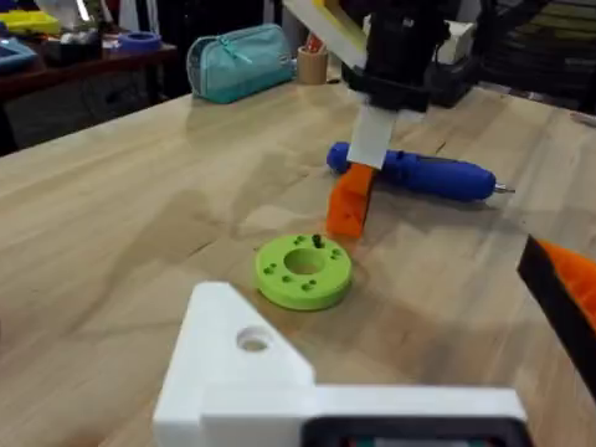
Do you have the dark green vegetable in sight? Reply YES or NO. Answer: NO
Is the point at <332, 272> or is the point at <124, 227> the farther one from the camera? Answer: The farther one is the point at <124, 227>.
